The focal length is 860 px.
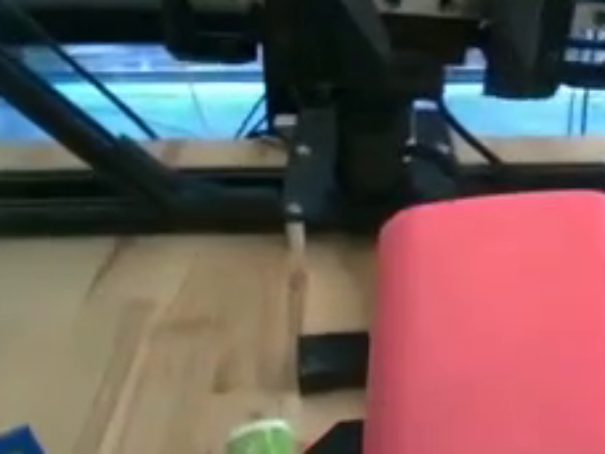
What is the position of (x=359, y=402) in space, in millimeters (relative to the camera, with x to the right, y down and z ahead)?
(29, 86, 420)

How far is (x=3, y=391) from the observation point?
1.472 ft

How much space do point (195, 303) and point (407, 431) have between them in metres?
0.441

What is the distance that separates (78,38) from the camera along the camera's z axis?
101.1cm

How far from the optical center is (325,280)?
53.3 centimetres

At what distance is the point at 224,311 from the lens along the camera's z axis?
1.655ft

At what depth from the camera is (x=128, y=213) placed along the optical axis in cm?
60.1

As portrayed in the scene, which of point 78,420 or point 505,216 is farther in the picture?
point 78,420

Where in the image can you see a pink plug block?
(518,418)

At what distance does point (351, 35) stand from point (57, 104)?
1.192 feet

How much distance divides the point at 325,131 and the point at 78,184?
0.601 feet

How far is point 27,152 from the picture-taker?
72.2 cm

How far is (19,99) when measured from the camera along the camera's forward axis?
0.569 meters

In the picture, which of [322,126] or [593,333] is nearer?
[593,333]

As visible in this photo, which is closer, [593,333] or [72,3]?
[593,333]

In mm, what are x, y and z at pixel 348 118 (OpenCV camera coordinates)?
(33, -71, 577)

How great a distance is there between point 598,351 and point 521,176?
1.816 ft

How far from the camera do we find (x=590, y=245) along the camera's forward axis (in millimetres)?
92
